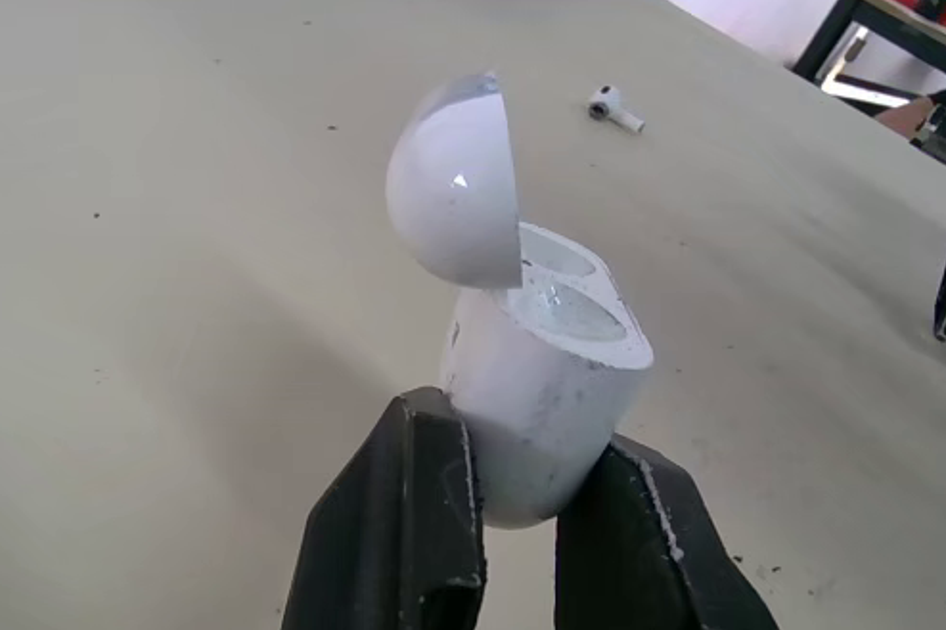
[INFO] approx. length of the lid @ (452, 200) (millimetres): 19
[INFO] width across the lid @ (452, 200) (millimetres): 12
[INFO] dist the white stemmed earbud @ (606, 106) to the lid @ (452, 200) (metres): 0.31
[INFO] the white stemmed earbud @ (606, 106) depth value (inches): 14
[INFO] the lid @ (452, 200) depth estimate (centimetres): 7
